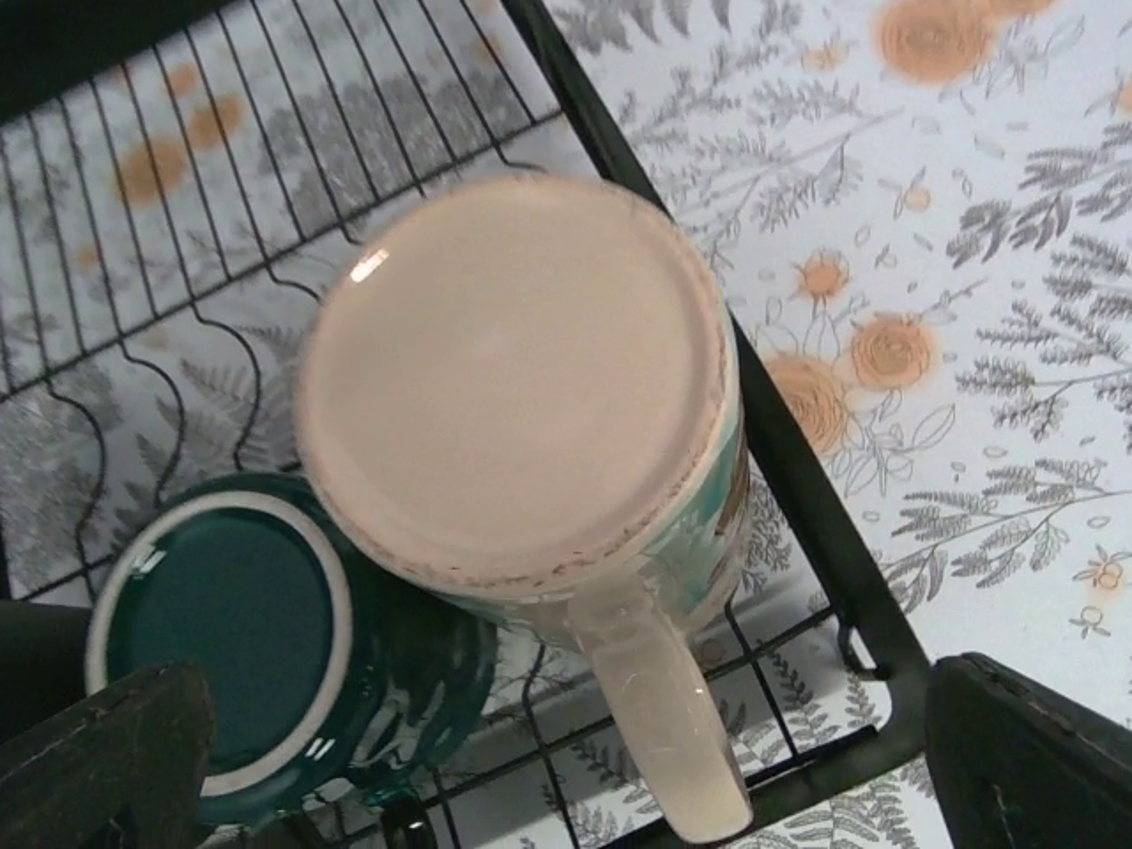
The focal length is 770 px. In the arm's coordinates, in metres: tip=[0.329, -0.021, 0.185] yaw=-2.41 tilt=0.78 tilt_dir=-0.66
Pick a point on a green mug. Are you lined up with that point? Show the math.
Green mug: at (344, 662)
Going straight down, the gripper lands at: (659, 689)
Offset right in the image: about -0.061 m
Offset up in the image: about 0.007 m
Image right, in the arm's axes = (cos(yaw), sin(yaw)) = (cos(-2.41), sin(-2.41)) = (-0.744, -0.668)
Image up, in the arm's axes = (-sin(yaw), cos(yaw)) = (0.668, -0.744)
Move = offset right * image right + offset up * image up = -0.061 * (-0.744, -0.668) + 0.007 * (0.668, -0.744) = (0.050, 0.036) m
New position = tip + move = (0.329, -0.021) + (0.050, 0.036) = (0.379, 0.015) m
Distance to move = sqrt(0.050^2 + 0.036^2) = 0.062 m
Lined up (within 0.02 m)? 0.062 >= 0.02, so no
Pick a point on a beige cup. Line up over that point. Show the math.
Beige cup: at (520, 405)
Going straight down, the gripper lands at: (659, 689)
Offset right in the image: about -0.008 m
Offset up in the image: about 0.043 m
Image right, in the arm's axes = (cos(yaw), sin(yaw)) = (cos(-2.41), sin(-2.41)) = (-0.744, -0.668)
Image up, in the arm's axes = (-sin(yaw), cos(yaw)) = (0.668, -0.744)
Move = offset right * image right + offset up * image up = -0.008 * (-0.744, -0.668) + 0.043 * (0.668, -0.744) = (0.035, -0.027) m
New position = tip + move = (0.329, -0.021) + (0.035, -0.027) = (0.364, -0.048) m
Distance to move = sqrt(0.035^2 + (-0.027)^2) = 0.044 m
Already lined up (within 0.02 m)? 0.044 >= 0.02, so no
